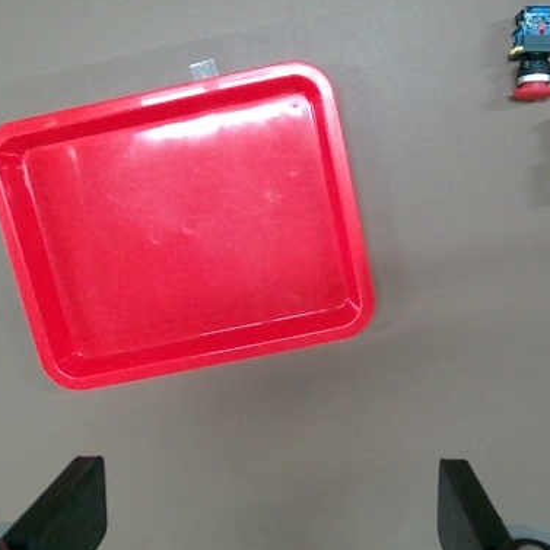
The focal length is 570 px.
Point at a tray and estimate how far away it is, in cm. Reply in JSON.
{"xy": [180, 222], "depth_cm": 55.4}
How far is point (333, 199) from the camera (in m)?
0.55
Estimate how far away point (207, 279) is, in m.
0.56
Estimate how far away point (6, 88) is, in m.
0.54
